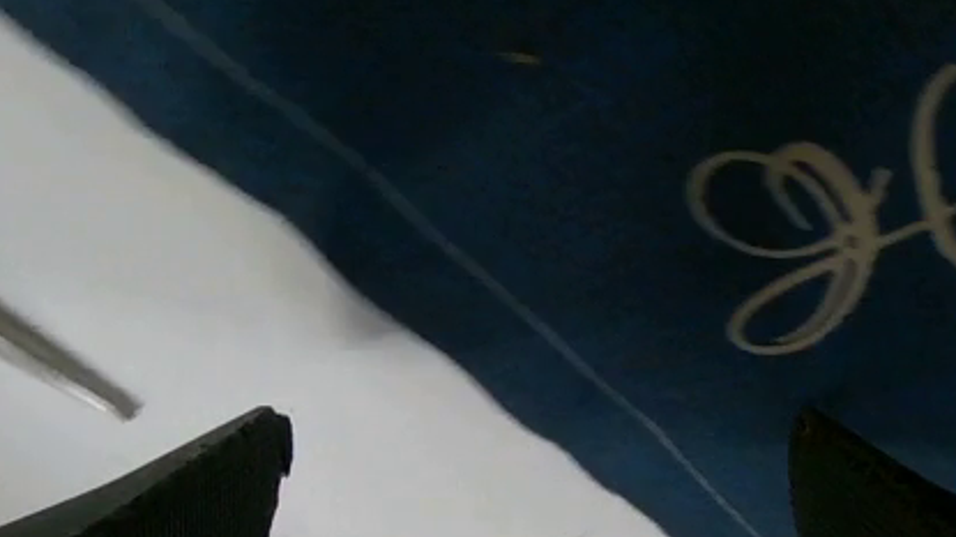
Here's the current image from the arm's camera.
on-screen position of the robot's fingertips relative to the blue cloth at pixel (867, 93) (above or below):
below
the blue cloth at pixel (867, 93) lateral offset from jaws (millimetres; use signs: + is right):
38
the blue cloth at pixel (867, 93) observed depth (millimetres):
97
